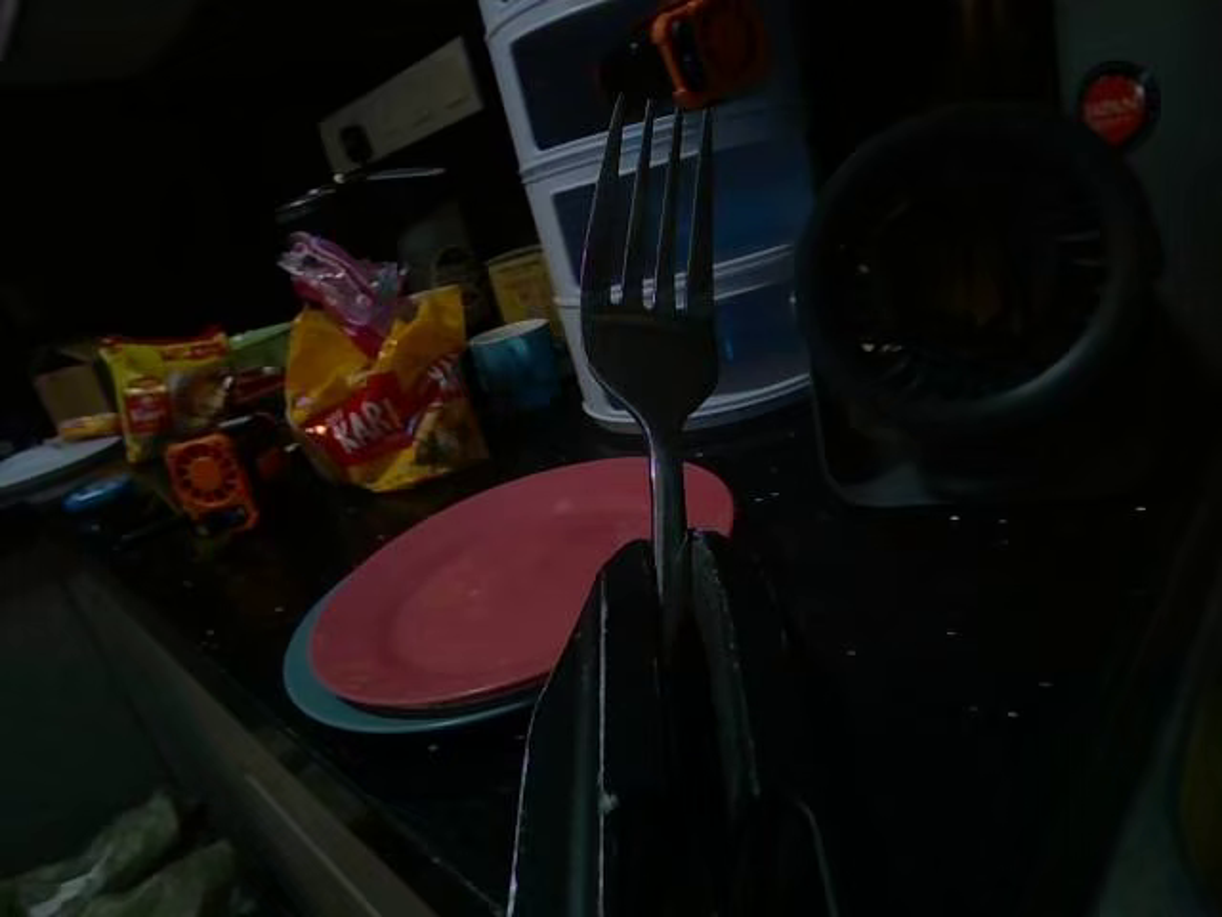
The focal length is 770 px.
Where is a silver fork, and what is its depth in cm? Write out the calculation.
Location: (652, 352)
Opposite edges: (588, 360), (716, 357)
Apparent size = √((716 - 588)² + (360 - 357)²) = 128 px
Physical size ≈ 2.2 cm
Distance from the camera = focal length · physical size / apparent size = 770 · 2.2 / 128 = 13.2 cm
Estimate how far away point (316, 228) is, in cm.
65.4
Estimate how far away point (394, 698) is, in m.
0.302
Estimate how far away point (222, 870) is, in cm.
90.6
